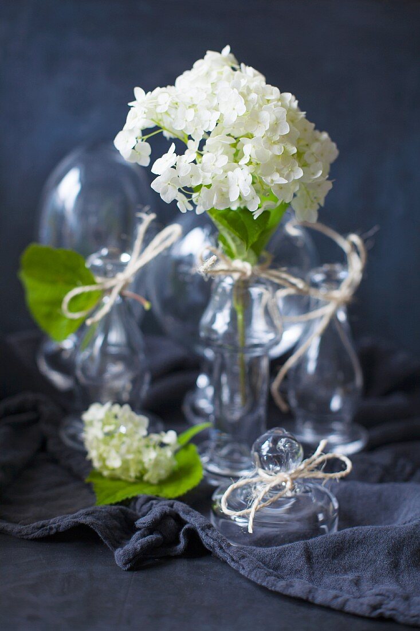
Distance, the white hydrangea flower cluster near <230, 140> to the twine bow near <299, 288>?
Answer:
15.0 cm
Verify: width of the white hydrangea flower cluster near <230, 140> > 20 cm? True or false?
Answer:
false
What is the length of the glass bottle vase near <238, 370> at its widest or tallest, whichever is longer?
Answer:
13.5 cm
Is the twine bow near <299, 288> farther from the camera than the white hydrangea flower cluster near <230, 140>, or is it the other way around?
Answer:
the twine bow
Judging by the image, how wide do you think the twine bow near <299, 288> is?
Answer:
11.3 cm
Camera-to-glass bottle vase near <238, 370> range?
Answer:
72.8 cm
